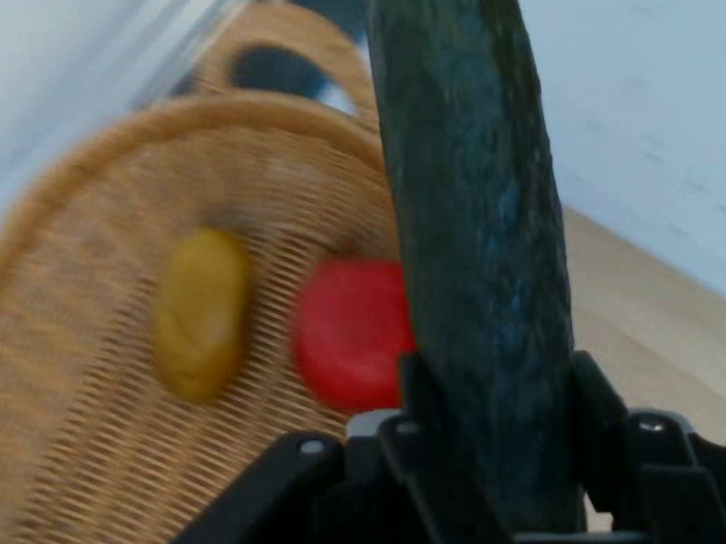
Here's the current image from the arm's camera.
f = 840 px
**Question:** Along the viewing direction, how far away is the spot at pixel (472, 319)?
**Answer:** 15.6 cm

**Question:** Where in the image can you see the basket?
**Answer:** (60, 381)

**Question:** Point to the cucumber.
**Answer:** (474, 242)

